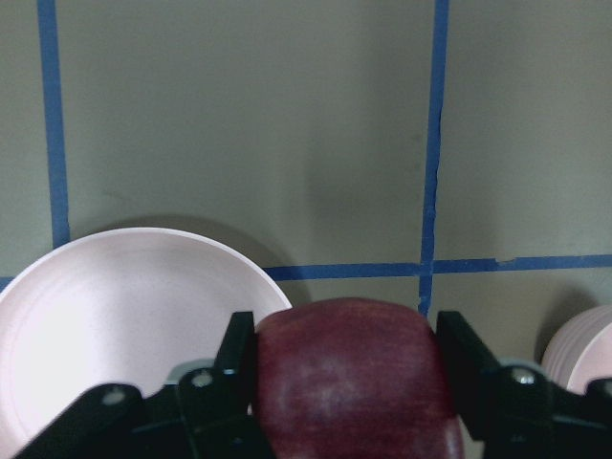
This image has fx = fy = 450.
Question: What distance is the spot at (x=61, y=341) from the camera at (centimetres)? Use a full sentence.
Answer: From the viewpoint of this photo, the spot at (x=61, y=341) is 27.7 cm away.

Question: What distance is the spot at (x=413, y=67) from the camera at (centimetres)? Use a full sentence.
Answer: From the viewpoint of this photo, the spot at (x=413, y=67) is 29.7 cm away.

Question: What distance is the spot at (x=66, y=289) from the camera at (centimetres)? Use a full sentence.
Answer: From the viewpoint of this photo, the spot at (x=66, y=289) is 26.9 cm away.

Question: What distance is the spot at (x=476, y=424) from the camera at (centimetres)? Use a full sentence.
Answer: From the viewpoint of this photo, the spot at (x=476, y=424) is 8.3 cm away.

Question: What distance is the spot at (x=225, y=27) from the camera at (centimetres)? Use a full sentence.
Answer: From the viewpoint of this photo, the spot at (x=225, y=27) is 27.3 cm away.

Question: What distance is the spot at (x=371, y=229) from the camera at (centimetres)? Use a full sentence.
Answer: From the viewpoint of this photo, the spot at (x=371, y=229) is 30.8 cm away.

